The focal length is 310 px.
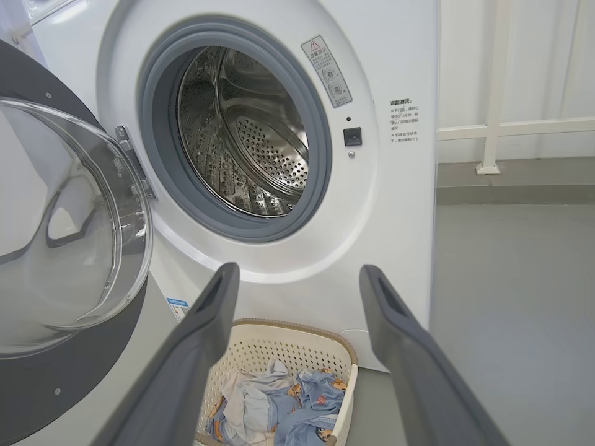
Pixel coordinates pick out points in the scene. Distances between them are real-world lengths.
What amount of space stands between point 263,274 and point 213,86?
17.93 inches

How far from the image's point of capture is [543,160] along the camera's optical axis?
3.583 ft

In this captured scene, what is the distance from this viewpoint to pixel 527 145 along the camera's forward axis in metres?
1.08

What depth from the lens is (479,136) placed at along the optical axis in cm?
101.2

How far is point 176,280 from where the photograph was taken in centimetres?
65.5

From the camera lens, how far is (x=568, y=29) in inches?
32.59

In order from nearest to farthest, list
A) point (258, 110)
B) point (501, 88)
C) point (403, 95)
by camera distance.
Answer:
1. point (403, 95)
2. point (258, 110)
3. point (501, 88)

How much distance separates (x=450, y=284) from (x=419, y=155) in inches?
20.91

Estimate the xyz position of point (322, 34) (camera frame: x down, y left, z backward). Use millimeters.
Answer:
(-203, -27, -328)

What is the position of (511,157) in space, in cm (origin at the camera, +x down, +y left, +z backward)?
(-23.8, -77.9, -112.4)

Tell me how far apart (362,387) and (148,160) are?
1.821 ft

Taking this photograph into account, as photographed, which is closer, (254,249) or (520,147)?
(254,249)

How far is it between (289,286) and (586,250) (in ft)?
2.60

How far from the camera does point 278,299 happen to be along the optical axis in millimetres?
559

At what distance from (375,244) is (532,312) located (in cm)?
47.2

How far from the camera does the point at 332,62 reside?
13.38 inches

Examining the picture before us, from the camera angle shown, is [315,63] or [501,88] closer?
[315,63]

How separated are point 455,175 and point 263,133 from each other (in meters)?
0.73

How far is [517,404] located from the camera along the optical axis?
49.0 centimetres

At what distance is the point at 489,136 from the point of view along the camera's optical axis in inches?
39.44

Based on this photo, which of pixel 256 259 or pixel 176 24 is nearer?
pixel 176 24

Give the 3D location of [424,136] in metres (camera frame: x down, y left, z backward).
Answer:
(-0.092, -0.135, -0.331)

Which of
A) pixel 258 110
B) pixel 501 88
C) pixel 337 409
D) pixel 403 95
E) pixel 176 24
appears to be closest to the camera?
pixel 403 95
